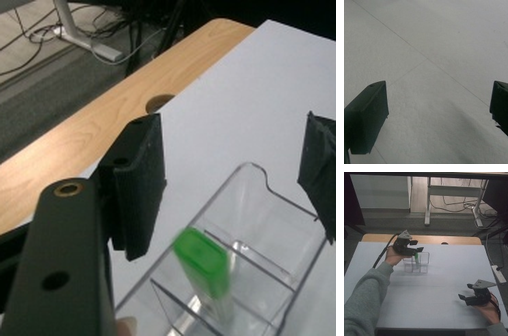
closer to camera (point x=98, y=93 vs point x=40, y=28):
Point x=98, y=93
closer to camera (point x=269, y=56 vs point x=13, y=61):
Point x=269, y=56
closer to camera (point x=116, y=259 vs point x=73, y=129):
Point x=116, y=259
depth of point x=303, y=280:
15cm
